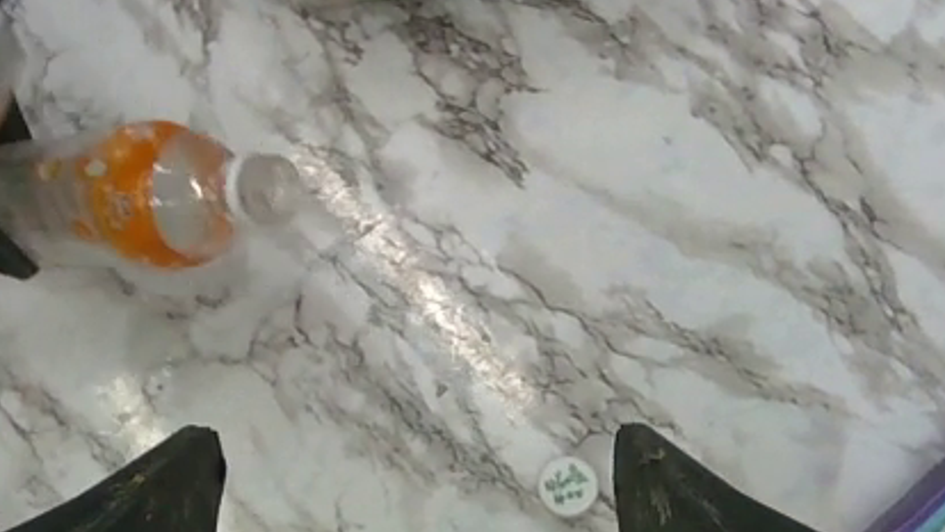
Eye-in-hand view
### Tell me whether the white cap near (567, 482) is left or right of the end effector.
(A) left
(B) right
B

### fingertips to the white cap near (567, 482), forward component along the approach axis only?
(A) 5.0 cm
(B) 23.8 cm
(C) 14.1 cm
(D) 8.4 cm
C

